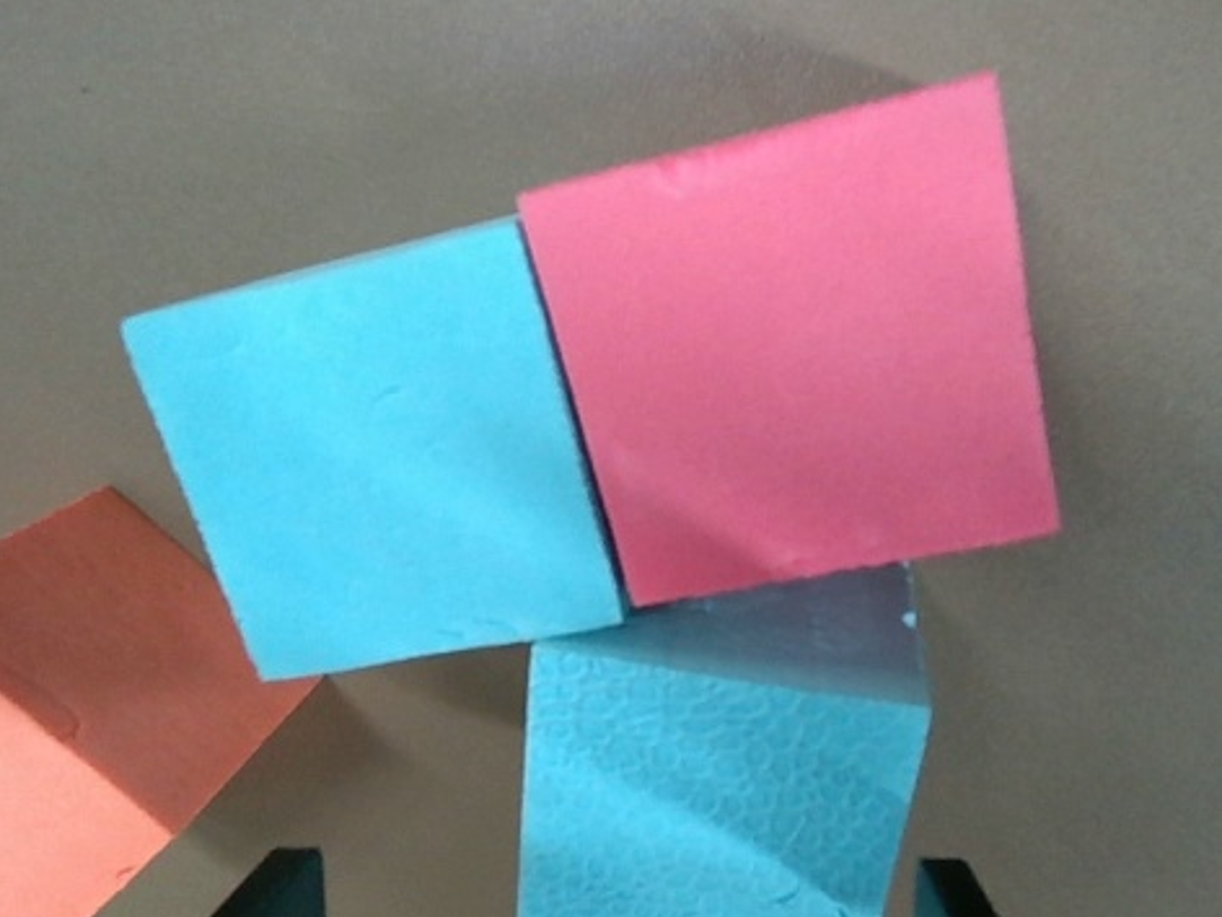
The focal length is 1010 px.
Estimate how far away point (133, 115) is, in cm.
18.6
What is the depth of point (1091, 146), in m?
0.171
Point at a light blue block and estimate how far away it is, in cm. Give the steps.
Location: (726, 806)
Edge pixels: (523, 771), (916, 790)
Apparent span = sqrt((916 - 523)^2 + (790 - 771)^2) = 393 px
True span: about 6.0 cm
Depth = focal length * true span / apparent span = 1010 * 6.0 / 393 = 15.4 cm
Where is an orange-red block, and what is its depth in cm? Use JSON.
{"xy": [32, 762], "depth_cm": 17.1}
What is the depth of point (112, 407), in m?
0.208
